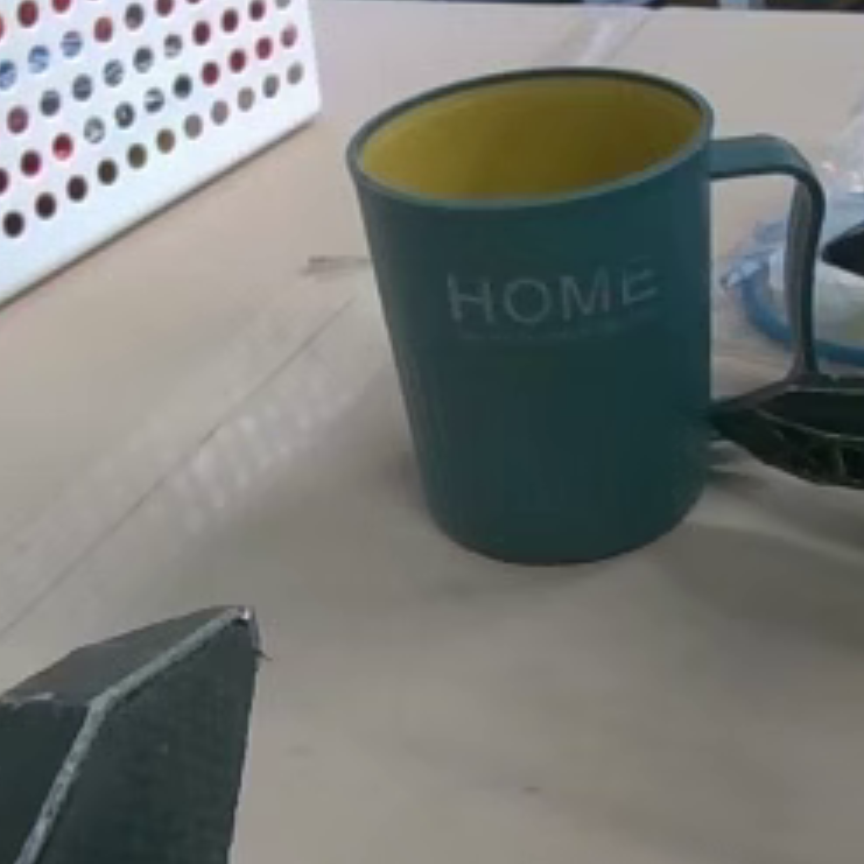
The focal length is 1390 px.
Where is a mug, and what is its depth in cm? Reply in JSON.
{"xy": [515, 414], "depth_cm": 30.7}
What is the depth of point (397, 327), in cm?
31.3
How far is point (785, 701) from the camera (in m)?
0.287
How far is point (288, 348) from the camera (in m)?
0.430
